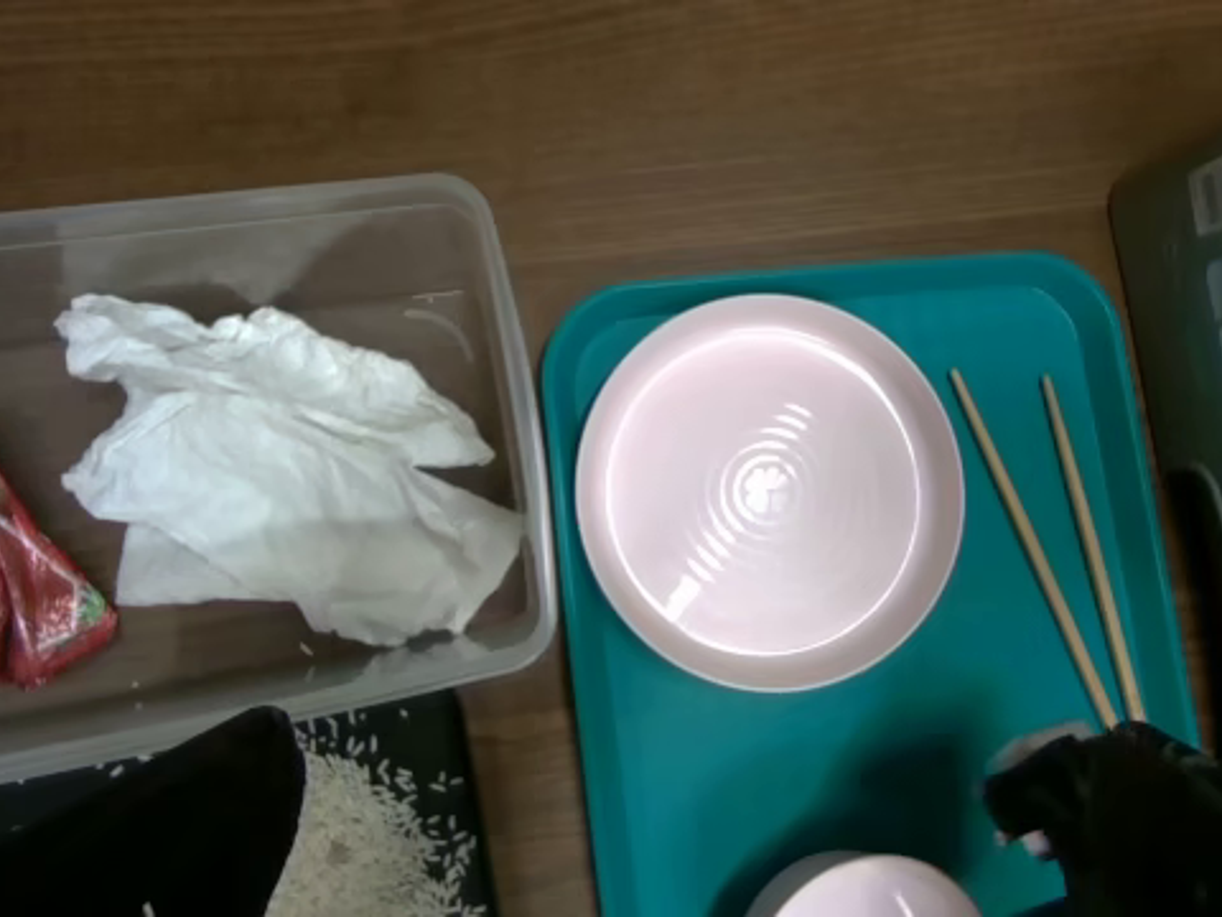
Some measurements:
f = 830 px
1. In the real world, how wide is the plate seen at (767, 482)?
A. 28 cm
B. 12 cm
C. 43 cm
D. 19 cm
D. 19 cm
